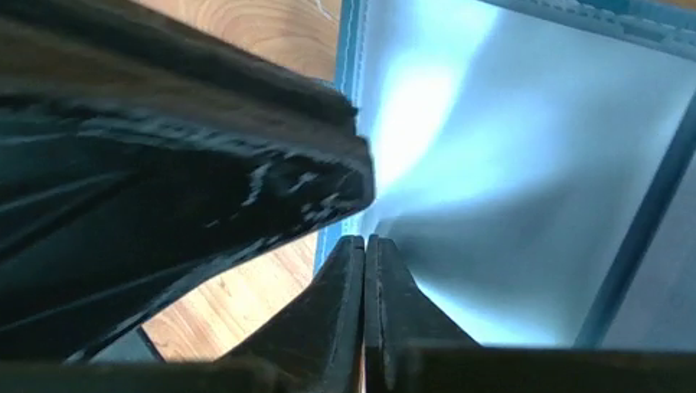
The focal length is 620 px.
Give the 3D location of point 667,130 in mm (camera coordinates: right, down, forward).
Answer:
(52, -11, 98)

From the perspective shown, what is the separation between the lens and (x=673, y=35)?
0.10 m

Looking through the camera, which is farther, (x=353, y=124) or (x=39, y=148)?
(x=353, y=124)

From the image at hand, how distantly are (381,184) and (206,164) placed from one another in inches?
2.60

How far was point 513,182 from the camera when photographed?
119 millimetres

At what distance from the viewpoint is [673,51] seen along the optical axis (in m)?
0.10

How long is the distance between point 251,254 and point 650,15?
0.07 meters

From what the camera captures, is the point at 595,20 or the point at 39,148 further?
the point at 595,20

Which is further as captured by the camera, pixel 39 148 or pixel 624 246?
pixel 624 246

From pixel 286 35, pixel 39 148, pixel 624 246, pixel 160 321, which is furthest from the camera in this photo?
pixel 160 321

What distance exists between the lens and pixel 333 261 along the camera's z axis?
12.3 centimetres

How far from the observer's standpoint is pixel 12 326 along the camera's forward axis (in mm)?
84

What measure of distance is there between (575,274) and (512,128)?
30 millimetres

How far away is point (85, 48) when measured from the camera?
0.232ft

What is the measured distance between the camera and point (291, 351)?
0.263 feet

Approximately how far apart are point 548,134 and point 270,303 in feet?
0.43

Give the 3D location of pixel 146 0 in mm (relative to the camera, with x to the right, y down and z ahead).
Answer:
(-71, -69, 217)

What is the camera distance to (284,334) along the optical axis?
87 mm

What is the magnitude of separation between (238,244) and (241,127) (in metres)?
0.02

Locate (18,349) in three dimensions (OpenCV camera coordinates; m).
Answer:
(-0.045, 0.021, 0.086)

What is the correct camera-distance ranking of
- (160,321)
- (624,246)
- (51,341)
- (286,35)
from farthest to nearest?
(160,321), (286,35), (624,246), (51,341)

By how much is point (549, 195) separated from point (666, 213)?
0.02 meters

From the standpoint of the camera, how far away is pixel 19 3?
69 mm
